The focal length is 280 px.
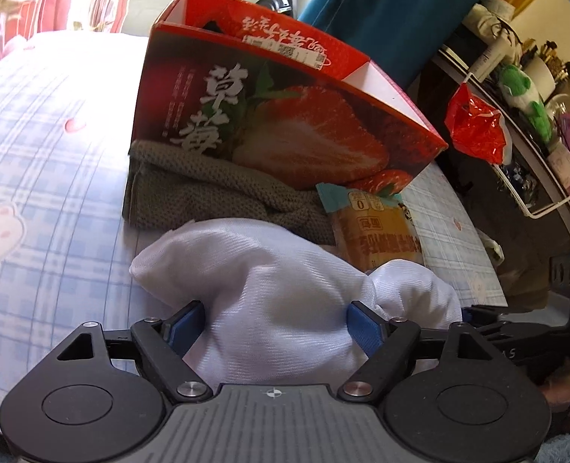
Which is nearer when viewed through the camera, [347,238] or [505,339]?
[505,339]

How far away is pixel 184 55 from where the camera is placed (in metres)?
0.15

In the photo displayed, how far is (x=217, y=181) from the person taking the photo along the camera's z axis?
0.20 metres

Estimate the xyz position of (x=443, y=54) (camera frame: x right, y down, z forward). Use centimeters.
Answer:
(36.6, -40.6, 47.4)

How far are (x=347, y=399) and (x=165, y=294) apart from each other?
104mm

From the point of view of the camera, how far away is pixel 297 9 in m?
1.25

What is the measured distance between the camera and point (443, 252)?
0.39 m

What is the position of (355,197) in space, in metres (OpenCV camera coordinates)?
(0.062, -0.030, 0.242)

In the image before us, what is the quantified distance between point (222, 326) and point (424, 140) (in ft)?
0.85

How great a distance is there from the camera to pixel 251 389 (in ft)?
0.19

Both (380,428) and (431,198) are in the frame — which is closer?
(380,428)

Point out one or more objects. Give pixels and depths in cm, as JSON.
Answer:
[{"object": "blue-checked bed", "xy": [54, 155], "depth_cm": 17.9}, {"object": "red strawberry box", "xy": [299, 128], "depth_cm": 22.2}]

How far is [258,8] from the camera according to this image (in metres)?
0.29

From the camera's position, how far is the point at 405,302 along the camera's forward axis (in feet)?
0.56

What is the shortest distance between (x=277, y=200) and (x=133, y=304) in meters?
0.13

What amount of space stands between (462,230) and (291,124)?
1.423 ft

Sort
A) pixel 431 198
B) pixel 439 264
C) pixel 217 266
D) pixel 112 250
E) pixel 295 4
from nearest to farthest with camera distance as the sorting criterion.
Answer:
pixel 217 266
pixel 112 250
pixel 439 264
pixel 431 198
pixel 295 4

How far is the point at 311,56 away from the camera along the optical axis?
36.5cm
